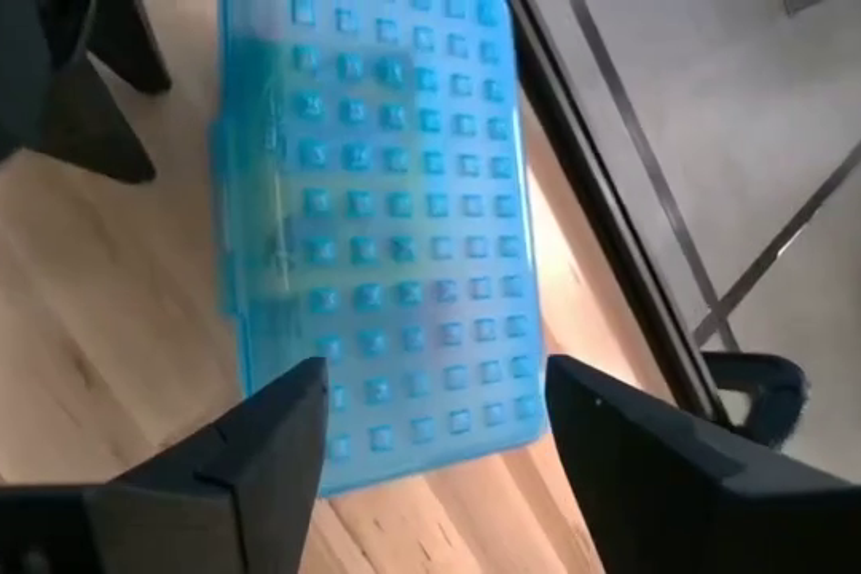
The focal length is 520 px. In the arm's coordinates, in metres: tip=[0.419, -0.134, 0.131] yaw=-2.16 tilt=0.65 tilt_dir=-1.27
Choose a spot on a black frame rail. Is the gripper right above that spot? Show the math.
Black frame rail: pixel (625, 239)
Spot straight below the gripper: (283, 365)
Offset right in the picture ≈ 0.225 m
Offset up in the picture ≈ 0.082 m
Picture right, in the arm's axes = (cos(yaw), sin(yaw)) = (cos(-2.16), sin(-2.16)) = (-0.556, -0.831)
Picture up, in the arm's axes = (-sin(yaw), cos(yaw)) = (0.831, -0.556)
Move = offset right × picture right + offset up × picture up = 0.225 × (-0.556, -0.831) + 0.082 × (0.831, -0.556) = (-0.057, -0.233) m
Goal = tip + move = (0.419, -0.134) + (-0.057, -0.233) = (0.362, -0.367) m
Length of the move = √((-0.057)² + (-0.233)²) = 0.240 m
Lined up (within 0.02 m)? 0.240 ≥ 0.02, so no
